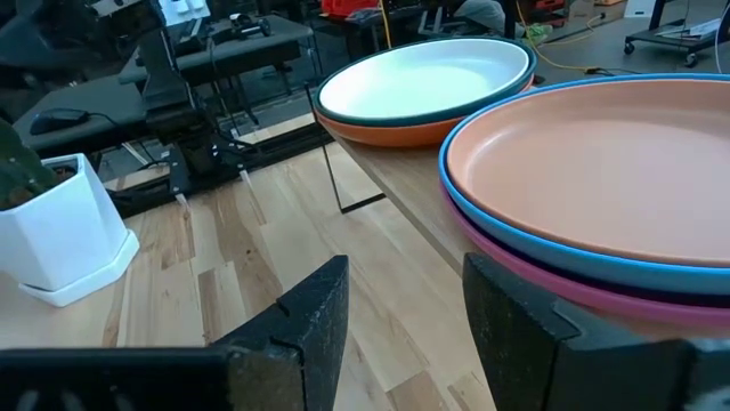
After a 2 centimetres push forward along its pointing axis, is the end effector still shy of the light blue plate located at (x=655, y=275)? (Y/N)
N
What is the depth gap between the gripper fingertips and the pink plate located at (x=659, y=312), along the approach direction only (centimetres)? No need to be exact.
1 centimetre
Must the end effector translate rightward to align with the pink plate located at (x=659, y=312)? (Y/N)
Y
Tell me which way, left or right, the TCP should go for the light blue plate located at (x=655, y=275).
right
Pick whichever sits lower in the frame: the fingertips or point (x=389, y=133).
the fingertips
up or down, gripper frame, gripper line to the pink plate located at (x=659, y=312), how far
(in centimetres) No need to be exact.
down 2 centimetres
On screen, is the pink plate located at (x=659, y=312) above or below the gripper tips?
below
